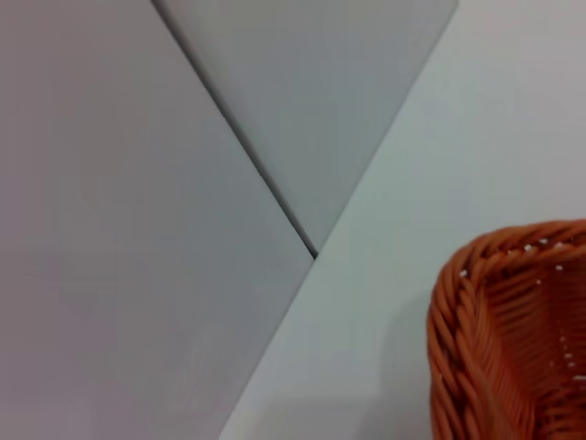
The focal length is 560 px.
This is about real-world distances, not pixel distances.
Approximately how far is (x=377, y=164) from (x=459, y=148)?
53 mm

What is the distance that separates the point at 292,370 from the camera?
1.063ft

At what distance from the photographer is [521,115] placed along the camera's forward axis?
0.361 m

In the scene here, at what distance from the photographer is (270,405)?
0.317 m

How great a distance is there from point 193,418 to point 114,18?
0.664 ft

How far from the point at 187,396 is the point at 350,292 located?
0.112 m

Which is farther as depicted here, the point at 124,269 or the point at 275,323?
the point at 275,323

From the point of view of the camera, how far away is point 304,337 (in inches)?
13.10

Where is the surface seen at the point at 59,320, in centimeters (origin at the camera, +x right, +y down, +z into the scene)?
(-8.4, 3.6, 20.8)

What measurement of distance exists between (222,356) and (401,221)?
138mm

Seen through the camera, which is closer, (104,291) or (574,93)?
(104,291)

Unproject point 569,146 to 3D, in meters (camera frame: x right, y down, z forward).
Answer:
(0.169, -0.046, 0.338)

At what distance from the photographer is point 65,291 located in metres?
0.207

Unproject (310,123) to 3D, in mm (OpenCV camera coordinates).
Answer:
(14, -57, 318)

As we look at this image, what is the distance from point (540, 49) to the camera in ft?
1.260

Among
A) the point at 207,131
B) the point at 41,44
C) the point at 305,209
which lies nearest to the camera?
the point at 41,44

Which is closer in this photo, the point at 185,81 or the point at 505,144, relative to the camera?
the point at 185,81

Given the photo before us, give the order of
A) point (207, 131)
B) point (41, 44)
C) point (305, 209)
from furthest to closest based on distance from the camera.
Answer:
point (305, 209) > point (207, 131) > point (41, 44)

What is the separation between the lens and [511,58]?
0.389m

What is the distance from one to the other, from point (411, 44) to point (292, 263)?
18.1 cm

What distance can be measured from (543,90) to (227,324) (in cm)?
25.2

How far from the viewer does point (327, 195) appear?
35.5 centimetres

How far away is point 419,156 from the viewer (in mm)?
372
